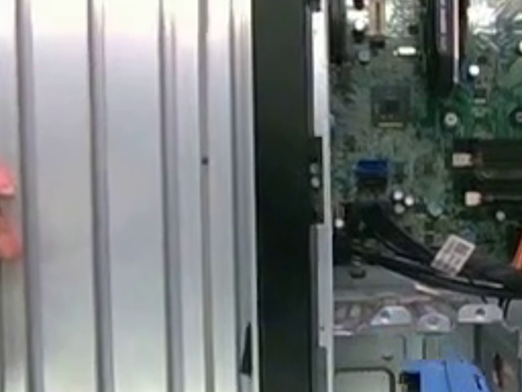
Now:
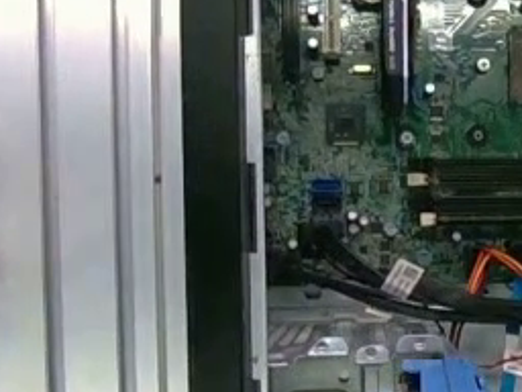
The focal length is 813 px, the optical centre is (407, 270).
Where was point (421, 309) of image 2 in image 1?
[469, 285]
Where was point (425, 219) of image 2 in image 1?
[470, 199]
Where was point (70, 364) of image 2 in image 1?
[119, 342]
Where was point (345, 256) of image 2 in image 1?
[395, 234]
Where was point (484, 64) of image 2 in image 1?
out of view
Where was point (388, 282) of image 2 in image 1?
[438, 259]
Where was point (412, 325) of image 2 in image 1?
[460, 302]
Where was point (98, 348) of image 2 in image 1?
[146, 326]
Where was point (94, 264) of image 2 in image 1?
[143, 244]
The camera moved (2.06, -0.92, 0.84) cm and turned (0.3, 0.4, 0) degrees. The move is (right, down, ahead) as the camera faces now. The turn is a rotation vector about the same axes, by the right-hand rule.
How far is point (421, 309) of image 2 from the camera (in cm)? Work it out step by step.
Match in image 1: (469, 285)
Lens distortion: small
With the camera's turn undone = (469, 285) rotated by (-0.3, -0.4, 0) degrees = (463, 289)
Disparity in x = 463 - 421 = 42 px
Pixels from centre = 463 - 407 = 56 px
Depth = (focal length * move right - pixels from centre * move ahead) / disparity = (813 * 2.06 - 56 * 0.84) / 42 = (1674.78 - 47.04) / 42 = 1627.74 / 42 = 38.8 cm
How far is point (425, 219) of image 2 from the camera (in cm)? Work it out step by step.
Match in image 1: (470, 199)
Lens distortion: small
With the camera's turn undone = (470, 199) rotated by (-0.3, -0.4, 0) degrees = (464, 203)
Disparity in x = 464 - 425 = 39 px
Pixels from centre = 464 - 407 = 57 px
Depth = (focal length * move right - pixels from centre * move ahead) / disparity = (813 * 2.06 - 57 * 0.84) / 39 = (1674.78 - 47.88) / 39 = 1626.9 / 39 = 41.7 cm
